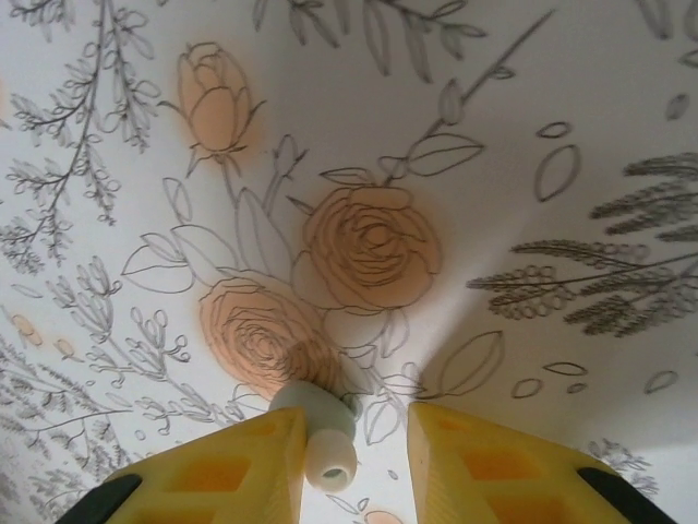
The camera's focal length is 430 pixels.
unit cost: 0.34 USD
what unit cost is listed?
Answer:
The listed unit cost is 0.34 USD.
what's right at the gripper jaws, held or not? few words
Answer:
small grey-green piece with cream tip
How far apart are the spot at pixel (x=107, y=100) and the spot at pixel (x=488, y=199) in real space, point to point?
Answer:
Around 7.9 centimeters
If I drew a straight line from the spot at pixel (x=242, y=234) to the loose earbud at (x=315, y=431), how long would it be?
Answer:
Around 4.6 centimeters
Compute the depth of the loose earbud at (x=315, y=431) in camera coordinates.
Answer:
Around 9.3 centimeters
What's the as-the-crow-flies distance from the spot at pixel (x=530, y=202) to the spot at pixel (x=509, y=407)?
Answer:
Around 4.3 centimeters
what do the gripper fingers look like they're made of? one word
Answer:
Plastic
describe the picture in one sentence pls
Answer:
Two yellow gripper fingers reach toward a small grey-green object with a cream tip on a white surface printed with orange flowers and line-drawn leaves.
